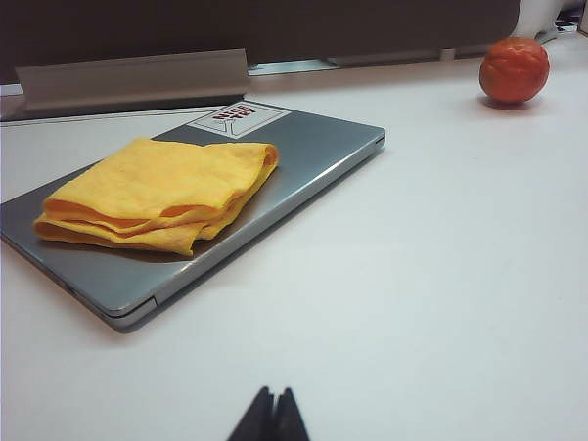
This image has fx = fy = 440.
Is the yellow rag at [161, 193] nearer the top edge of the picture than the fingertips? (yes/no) yes
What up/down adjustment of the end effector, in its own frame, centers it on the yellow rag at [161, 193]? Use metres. down by 0.073 meters
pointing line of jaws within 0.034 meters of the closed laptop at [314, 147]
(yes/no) no
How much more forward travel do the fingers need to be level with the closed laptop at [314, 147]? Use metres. 0.372 meters
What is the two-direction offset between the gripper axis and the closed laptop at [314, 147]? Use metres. left by 0.003 meters, down by 0.081 meters
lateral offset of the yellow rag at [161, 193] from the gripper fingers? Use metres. left by 0.118 meters
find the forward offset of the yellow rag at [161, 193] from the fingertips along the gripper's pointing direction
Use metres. 0.247 meters
